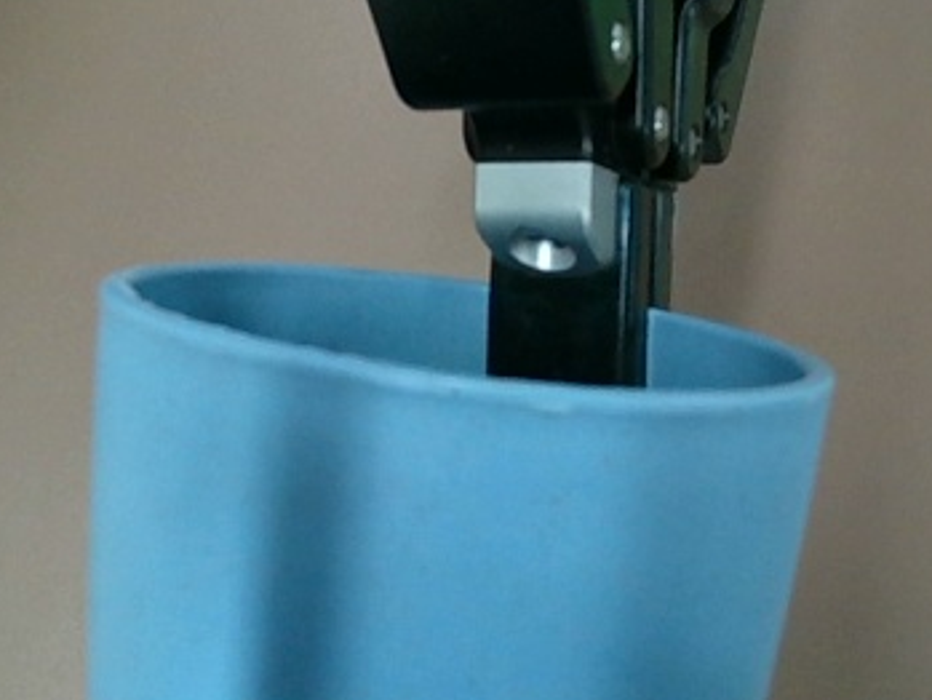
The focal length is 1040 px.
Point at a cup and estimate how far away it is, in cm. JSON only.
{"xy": [433, 623], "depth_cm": 9.1}
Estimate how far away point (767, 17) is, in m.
0.56
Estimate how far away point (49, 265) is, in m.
0.49
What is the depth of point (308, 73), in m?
0.53
